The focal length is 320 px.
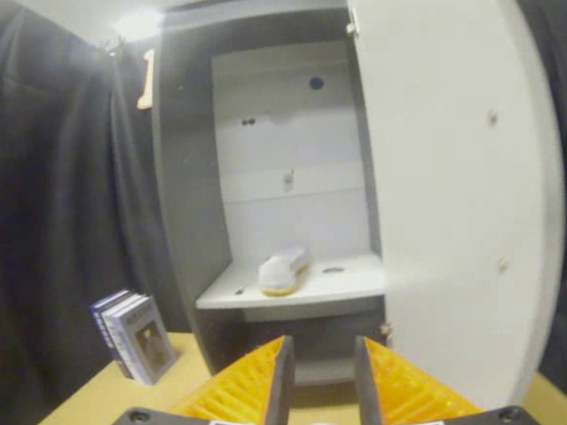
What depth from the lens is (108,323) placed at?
644 millimetres

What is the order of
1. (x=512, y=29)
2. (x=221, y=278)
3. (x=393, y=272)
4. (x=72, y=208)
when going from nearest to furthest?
1. (x=512, y=29)
2. (x=393, y=272)
3. (x=221, y=278)
4. (x=72, y=208)

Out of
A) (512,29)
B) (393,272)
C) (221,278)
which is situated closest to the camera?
(512,29)

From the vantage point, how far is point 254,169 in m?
0.76

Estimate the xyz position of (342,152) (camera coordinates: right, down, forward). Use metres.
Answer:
(0.135, -0.163, 0.731)

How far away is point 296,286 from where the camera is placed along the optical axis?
1.723 feet

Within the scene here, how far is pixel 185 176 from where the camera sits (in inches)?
22.46

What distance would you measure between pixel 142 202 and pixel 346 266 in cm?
77.1

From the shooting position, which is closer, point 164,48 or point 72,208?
point 164,48

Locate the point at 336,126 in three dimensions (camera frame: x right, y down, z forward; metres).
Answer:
(0.120, -0.234, 0.728)

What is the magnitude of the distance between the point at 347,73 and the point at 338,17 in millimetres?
230

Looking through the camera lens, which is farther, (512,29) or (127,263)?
(127,263)

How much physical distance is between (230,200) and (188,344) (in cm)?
55.6

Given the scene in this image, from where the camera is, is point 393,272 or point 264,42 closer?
point 393,272

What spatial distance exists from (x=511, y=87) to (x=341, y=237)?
2.097ft

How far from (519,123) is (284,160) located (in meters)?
0.63

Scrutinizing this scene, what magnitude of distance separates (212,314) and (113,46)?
131.2cm

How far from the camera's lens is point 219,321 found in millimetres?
611

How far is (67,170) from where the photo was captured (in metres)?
0.88

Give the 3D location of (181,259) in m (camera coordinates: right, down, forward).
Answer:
(-0.169, 0.088, 0.506)

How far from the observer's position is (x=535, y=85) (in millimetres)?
116

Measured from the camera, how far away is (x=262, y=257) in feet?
2.56

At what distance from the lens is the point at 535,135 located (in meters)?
0.12
